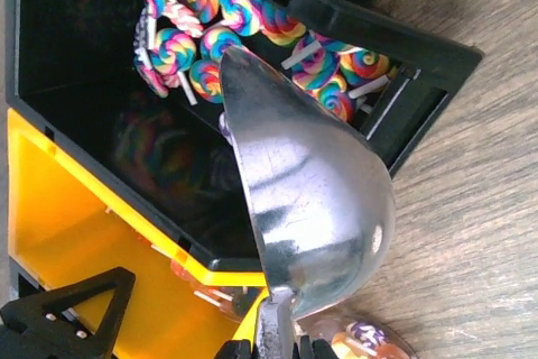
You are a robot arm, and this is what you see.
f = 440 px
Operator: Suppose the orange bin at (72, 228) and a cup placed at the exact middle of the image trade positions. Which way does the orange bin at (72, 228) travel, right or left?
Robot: right
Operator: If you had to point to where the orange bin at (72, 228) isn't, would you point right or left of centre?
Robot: right
